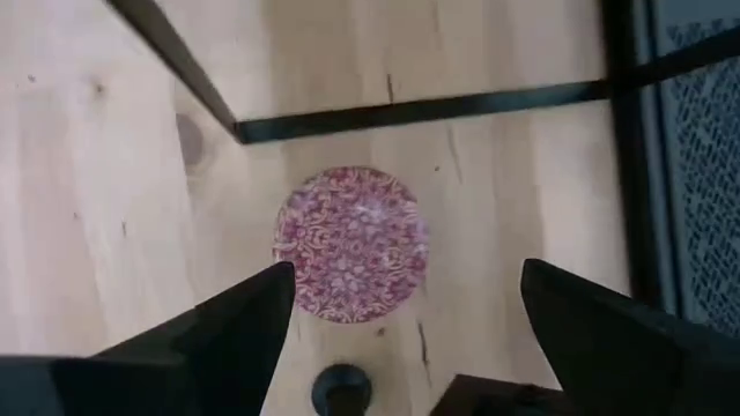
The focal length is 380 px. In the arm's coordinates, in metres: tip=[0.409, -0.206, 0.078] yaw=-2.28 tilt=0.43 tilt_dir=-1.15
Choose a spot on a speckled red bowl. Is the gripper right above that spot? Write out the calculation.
Speckled red bowl: at (350, 232)
Spot straight below the gripper: (383, 261)
Error right in the picture ≈ -0.013 m
Error up in the picture ≈ 0.012 m
Picture right, in the arm's axes = (cos(yaw), sin(yaw)) = (cos(-2.28), sin(-2.28)) = (-0.651, -0.759)
Picture up, in the arm's axes = (-sin(yaw), cos(yaw)) = (0.759, -0.651)
Move = error right · picture right + error up · picture up = -0.013 · (-0.651, -0.759) + 0.012 · (0.759, -0.651) = (0.018, 0.002) m
Goal = tip + move = (0.409, -0.206) + (0.018, 0.002) = (0.427, -0.204) m
Distance to move = √(0.018² + 0.002²) = 0.018 m
Lined up (within 0.02 m)? 0.018 < 0.02, so yes
